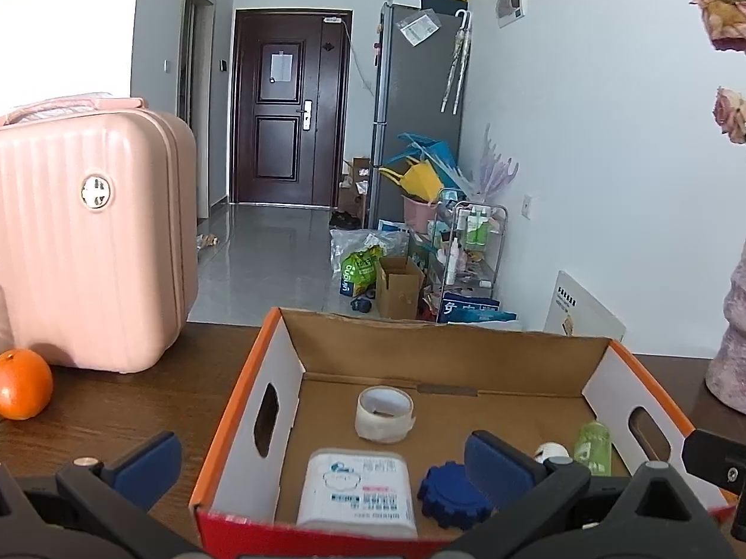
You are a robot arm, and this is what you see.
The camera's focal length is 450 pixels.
Compared with the spot now at the image centre, does the pink case at pixel (53, 239) slip out of the picture earlier or later when the camera turns right? Answer: Earlier
Stretching a string straight from the camera to each, which of the tape roll or the white tissue pack needs more string? Answer: The tape roll
If this were one lens of a stereo pair, which would show the smaller disparity between left and right images: the tape roll or the white tissue pack? Answer: The tape roll
